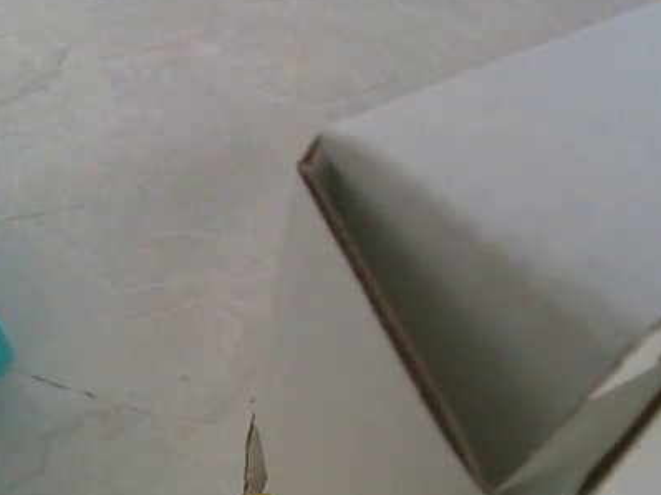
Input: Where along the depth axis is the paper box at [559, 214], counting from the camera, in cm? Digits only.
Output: 5.1
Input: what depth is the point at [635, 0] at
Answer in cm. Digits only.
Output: 36.0
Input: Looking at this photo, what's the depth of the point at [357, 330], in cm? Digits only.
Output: 5.6
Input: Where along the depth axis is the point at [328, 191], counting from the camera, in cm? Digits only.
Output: 6.1
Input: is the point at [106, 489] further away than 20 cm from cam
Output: no
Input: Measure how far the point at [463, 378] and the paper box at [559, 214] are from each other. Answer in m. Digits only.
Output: 0.015
